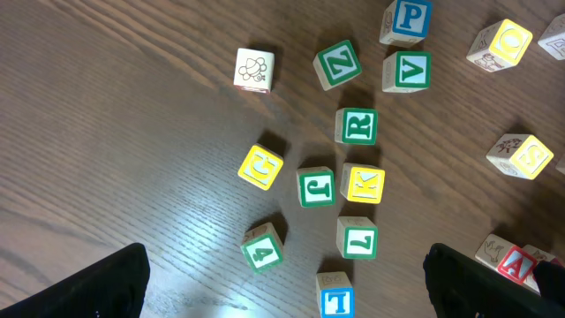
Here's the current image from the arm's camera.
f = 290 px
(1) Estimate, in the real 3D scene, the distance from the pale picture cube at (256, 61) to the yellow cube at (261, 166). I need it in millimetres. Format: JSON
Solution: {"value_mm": 87}
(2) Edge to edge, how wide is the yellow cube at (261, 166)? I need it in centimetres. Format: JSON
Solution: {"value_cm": 2.9}
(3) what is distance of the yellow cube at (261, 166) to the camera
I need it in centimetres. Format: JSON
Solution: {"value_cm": 24.5}
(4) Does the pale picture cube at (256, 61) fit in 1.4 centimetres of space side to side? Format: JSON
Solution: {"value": false}
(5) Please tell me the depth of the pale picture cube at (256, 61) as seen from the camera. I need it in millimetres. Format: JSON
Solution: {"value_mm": 236}
